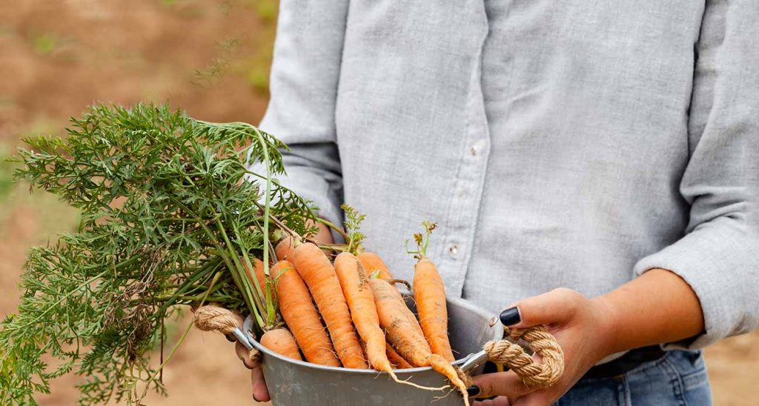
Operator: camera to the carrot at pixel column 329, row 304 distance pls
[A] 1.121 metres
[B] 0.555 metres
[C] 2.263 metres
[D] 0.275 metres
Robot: [A] 1.121 metres
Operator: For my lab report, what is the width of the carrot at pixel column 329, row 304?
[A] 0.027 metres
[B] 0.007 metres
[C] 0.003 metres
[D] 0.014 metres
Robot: [A] 0.027 metres
